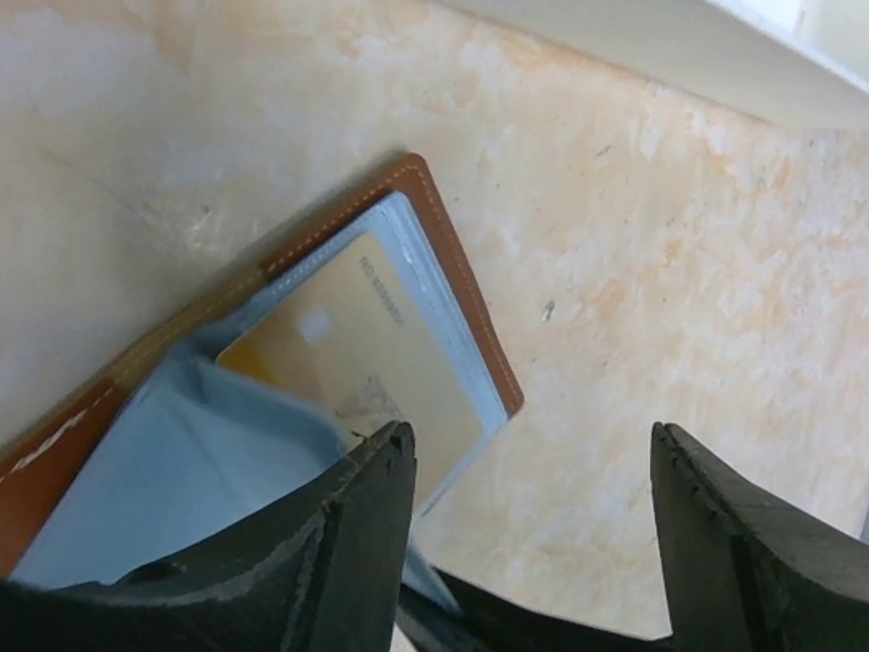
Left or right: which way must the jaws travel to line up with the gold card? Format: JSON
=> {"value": "left"}
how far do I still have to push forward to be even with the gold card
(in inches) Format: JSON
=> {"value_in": 1.8}
